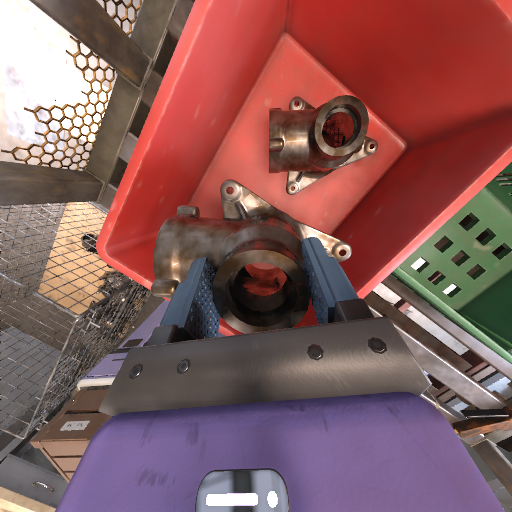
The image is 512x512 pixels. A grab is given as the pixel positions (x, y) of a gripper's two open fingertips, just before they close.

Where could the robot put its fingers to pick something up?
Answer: [[321, 100], [321, 171]]

